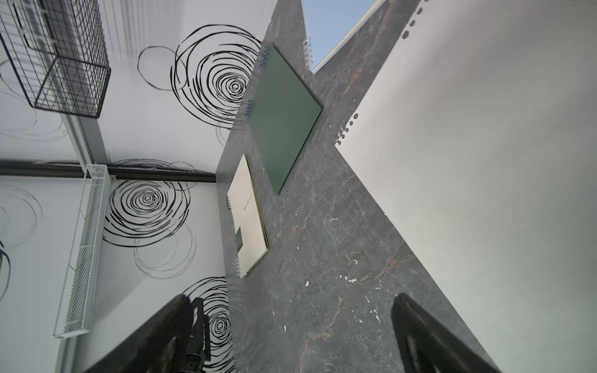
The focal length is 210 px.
Quick one: depth of the point at (500, 278)? Use a full sentence. The estimated depth of the point at (500, 278) from the camera is 5.7 inches.
I want to know how far the point at (186, 317) is from the camera. Use a full sentence. The image puts the point at (186, 317) at a depth of 3.5 inches.
Next: the point at (430, 192) or the point at (538, 88), which is closer to the camera? Use a full sentence. Depth-wise, of the point at (430, 192) and the point at (538, 88), the nearer is the point at (538, 88).
Between the point at (510, 279) and the point at (130, 198), which is at greater depth? Use a full sentence. Comparing the point at (130, 198) and the point at (510, 279), the more distant object is the point at (130, 198).
